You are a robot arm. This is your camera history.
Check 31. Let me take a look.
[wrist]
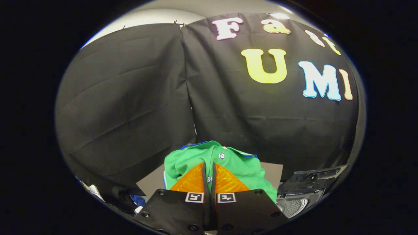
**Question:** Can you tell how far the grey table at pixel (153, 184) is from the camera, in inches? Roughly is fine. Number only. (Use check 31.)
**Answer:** 9

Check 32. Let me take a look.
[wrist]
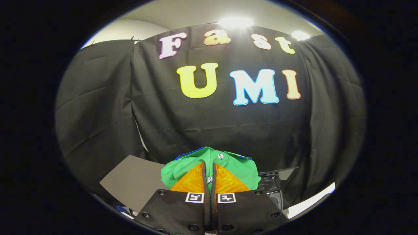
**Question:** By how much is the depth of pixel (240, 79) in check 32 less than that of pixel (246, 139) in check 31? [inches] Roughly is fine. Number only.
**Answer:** 6

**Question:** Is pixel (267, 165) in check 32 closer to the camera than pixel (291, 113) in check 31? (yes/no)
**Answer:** No.

